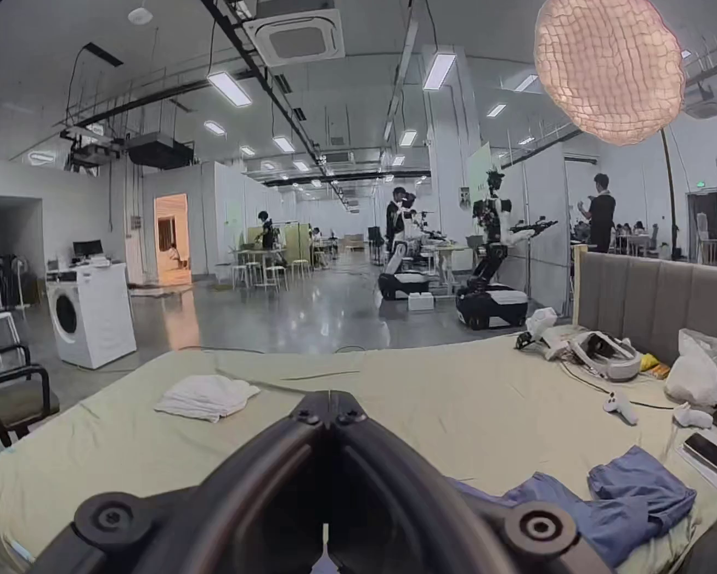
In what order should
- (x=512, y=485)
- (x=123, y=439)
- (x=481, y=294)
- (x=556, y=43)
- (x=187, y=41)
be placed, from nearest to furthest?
(x=512, y=485)
(x=123, y=439)
(x=556, y=43)
(x=481, y=294)
(x=187, y=41)

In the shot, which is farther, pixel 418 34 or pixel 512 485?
pixel 418 34

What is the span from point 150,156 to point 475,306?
287.82 inches

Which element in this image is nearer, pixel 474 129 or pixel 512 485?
pixel 512 485

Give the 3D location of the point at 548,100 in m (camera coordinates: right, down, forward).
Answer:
(5.451, -5.033, 6.631)

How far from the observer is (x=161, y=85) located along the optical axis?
5.210 m

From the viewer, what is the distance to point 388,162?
789.0cm

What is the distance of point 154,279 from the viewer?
6.715 metres

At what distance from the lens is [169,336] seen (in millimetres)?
2978

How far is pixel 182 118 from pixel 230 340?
6883 mm

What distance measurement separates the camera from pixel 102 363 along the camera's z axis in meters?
1.969

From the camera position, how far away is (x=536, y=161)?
301.5 cm

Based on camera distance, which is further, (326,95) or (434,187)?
(326,95)

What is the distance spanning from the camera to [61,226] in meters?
4.725

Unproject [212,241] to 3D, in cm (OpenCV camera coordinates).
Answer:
(-345.1, -104.6, 676.9)

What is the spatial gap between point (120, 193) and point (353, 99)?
667.5 centimetres

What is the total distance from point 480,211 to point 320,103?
6.851m

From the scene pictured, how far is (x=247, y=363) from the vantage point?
116.7 cm

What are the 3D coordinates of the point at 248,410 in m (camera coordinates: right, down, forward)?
(-0.304, 0.356, 0.805)

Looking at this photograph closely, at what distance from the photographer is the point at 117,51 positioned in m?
3.718

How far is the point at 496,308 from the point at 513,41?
6214 mm

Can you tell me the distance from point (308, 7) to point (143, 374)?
11.476 ft

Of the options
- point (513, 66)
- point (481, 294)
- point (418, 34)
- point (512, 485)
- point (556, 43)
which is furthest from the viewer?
point (513, 66)
